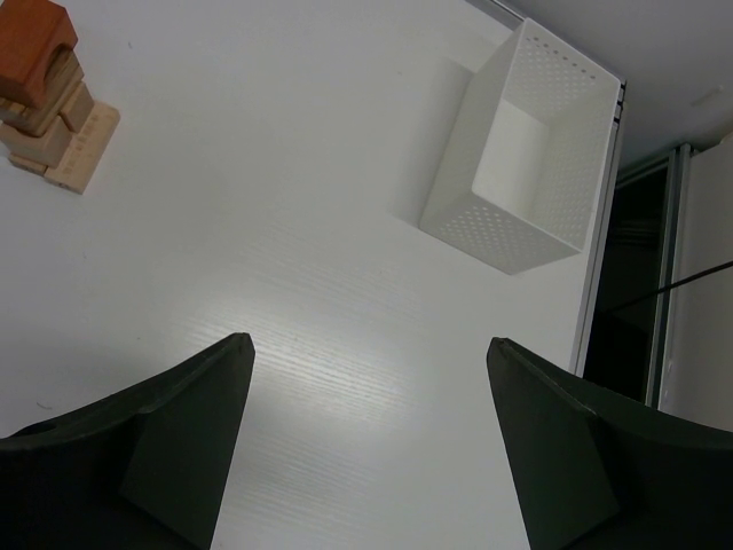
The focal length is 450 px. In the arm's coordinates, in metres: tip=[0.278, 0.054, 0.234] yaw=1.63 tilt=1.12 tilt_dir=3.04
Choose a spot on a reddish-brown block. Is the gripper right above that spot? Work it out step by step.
Reddish-brown block: at (37, 29)
Spot straight below the gripper: (274, 372)
Gap right in the picture: about -0.166 m
Gap up in the picture: about 0.198 m
Picture right, in the arm's axes = (cos(yaw), sin(yaw)) = (cos(1.63), sin(1.63)) = (-0.059, 0.998)
Picture up, in the arm's axes = (-sin(yaw), cos(yaw)) = (-0.998, -0.059)
Move = gap right * picture right + gap up * picture up = -0.166 * (-0.059, 0.998) + 0.198 * (-0.998, -0.059) = (-0.188, -0.177) m
Target = tip + move = (0.278, 0.054) + (-0.188, -0.177) = (0.090, -0.123) m
Distance to move = sqrt((-0.188)^2 + (-0.177)^2) = 0.258 m
Lined up (within 0.02 m)? 0.258 >= 0.02, so no
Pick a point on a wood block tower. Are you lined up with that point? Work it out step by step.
Wood block tower: at (57, 131)
Spot straight below the gripper: (274, 372)
Gap right in the picture: about -0.169 m
Gap up in the picture: about 0.168 m
Picture right, in the arm's axes = (cos(yaw), sin(yaw)) = (cos(1.63), sin(1.63)) = (-0.059, 0.998)
Picture up, in the arm's axes = (-sin(yaw), cos(yaw)) = (-0.998, -0.059)
Move = gap right * picture right + gap up * picture up = -0.169 * (-0.059, 0.998) + 0.168 * (-0.998, -0.059) = (-0.158, -0.179) m
Target = tip + move = (0.278, 0.054) + (-0.158, -0.179) = (0.120, -0.125) m
Distance to move = sqrt((-0.158)^2 + (-0.179)^2) = 0.239 m
Lined up (within 0.02 m)? 0.239 >= 0.02, so no
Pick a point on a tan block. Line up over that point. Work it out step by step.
Tan block: at (44, 149)
Spot straight below the gripper: (274, 372)
Gap right in the picture: about -0.175 m
Gap up in the picture: about 0.152 m
Picture right, in the arm's axes = (cos(yaw), sin(yaw)) = (cos(1.63), sin(1.63)) = (-0.059, 0.998)
Picture up, in the arm's axes = (-sin(yaw), cos(yaw)) = (-0.998, -0.059)
Move = gap right * picture right + gap up * picture up = -0.175 * (-0.059, 0.998) + 0.152 * (-0.998, -0.059) = (-0.141, -0.184) m
Target = tip + move = (0.278, 0.054) + (-0.141, -0.184) = (0.137, -0.130) m
Distance to move = sqrt((-0.141)^2 + (-0.184)^2) = 0.232 m
Already lined up (within 0.02 m)? 0.232 >= 0.02, so no
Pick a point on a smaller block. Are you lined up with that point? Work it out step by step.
Smaller block: at (77, 108)
Spot straight below the gripper: (274, 372)
Gap right in the picture: about -0.161 m
Gap up in the picture: about 0.191 m
Picture right, in the arm's axes = (cos(yaw), sin(yaw)) = (cos(1.63), sin(1.63)) = (-0.059, 0.998)
Picture up, in the arm's axes = (-sin(yaw), cos(yaw)) = (-0.998, -0.059)
Move = gap right * picture right + gap up * picture up = -0.161 * (-0.059, 0.998) + 0.191 * (-0.998, -0.059) = (-0.181, -0.172) m
Target = tip + move = (0.278, 0.054) + (-0.181, -0.172) = (0.097, -0.118) m
Distance to move = sqrt((-0.181)^2 + (-0.172)^2) = 0.250 m
Lined up (within 0.02 m)? 0.250 >= 0.02, so no
